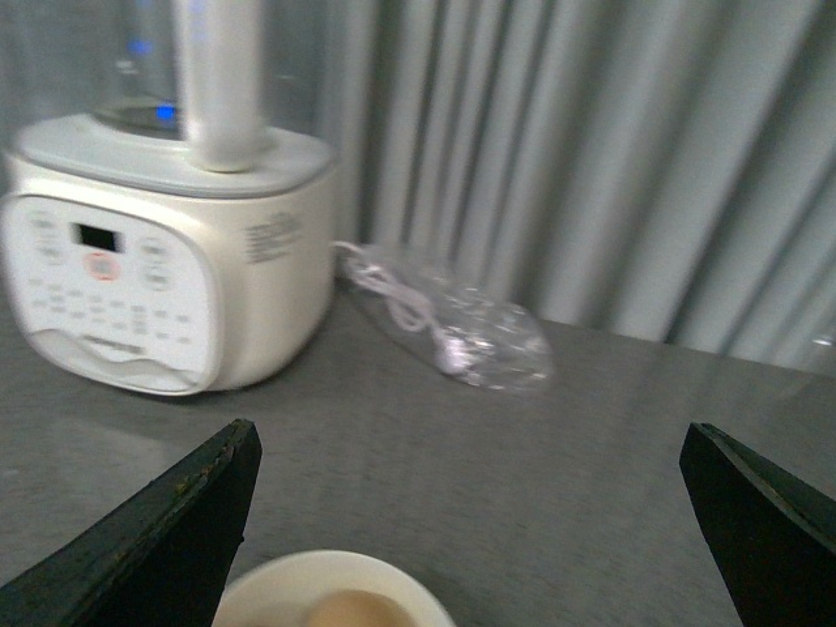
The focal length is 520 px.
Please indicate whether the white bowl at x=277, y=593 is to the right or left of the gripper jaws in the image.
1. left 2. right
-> 1.
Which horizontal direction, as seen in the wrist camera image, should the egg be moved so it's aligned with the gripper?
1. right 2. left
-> 1.
